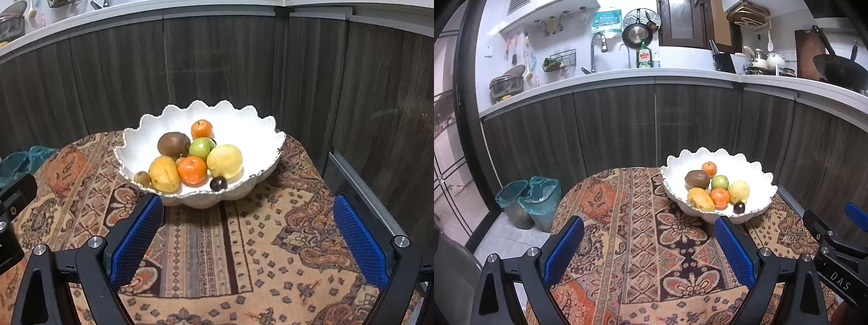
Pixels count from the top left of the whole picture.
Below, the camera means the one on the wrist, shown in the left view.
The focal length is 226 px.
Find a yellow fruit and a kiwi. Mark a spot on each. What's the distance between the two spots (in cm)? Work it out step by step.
Yellow fruit: pixel (225, 161), depth ≈ 33.4 cm
Kiwi: pixel (173, 143), depth ≈ 37.3 cm
Gap across the image ≈ 9.8 cm
Depth gap = 37.3 - 33.4 = 3.9 cm
Distance = sqrt(gap across the image^2 + depth gap^2) = sqrt(9.8^2 + 3.9^2) = 10.5 cm
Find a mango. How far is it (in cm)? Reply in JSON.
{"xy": [163, 173], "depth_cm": 31.7}
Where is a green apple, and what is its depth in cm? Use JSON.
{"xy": [201, 147], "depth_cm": 36.9}
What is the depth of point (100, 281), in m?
0.05
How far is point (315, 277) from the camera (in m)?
0.21
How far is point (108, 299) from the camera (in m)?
0.04
